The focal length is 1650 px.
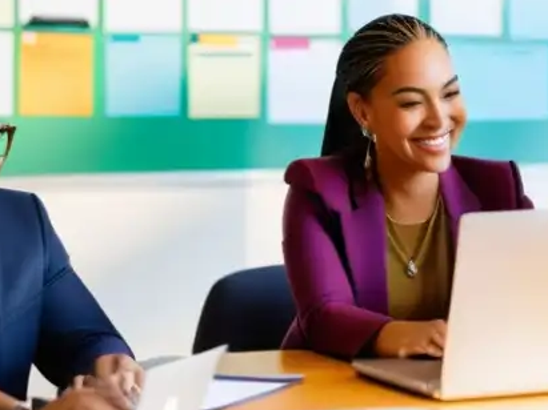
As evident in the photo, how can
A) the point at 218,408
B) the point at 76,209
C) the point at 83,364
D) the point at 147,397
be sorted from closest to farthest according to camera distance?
1. the point at 147,397
2. the point at 218,408
3. the point at 83,364
4. the point at 76,209

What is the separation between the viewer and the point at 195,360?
189 centimetres

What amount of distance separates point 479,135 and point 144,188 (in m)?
0.93

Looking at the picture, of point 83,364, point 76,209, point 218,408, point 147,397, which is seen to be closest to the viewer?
point 147,397

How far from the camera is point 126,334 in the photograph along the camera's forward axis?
4.25 m

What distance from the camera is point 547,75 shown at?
178 inches

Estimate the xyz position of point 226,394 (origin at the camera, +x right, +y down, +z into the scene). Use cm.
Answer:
(-6, 26, 229)

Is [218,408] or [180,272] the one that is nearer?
[218,408]

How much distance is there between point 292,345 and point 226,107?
1599 mm

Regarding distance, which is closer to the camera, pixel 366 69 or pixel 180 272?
pixel 366 69

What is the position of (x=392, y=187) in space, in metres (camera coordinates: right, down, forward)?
(0.20, -0.03, 2.78)

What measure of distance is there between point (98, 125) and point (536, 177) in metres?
1.22

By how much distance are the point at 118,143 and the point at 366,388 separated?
2.00 m

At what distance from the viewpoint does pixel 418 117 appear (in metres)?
2.72

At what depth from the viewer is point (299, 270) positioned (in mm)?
2717

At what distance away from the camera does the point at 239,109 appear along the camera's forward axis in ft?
14.1

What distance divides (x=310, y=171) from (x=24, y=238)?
0.48m

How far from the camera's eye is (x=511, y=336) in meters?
2.22

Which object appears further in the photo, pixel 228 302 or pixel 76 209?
pixel 76 209

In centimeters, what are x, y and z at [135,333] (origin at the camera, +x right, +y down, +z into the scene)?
(-35, 33, 426)

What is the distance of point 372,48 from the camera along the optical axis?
281cm

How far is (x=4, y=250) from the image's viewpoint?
8.67ft

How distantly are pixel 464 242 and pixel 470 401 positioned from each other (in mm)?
243
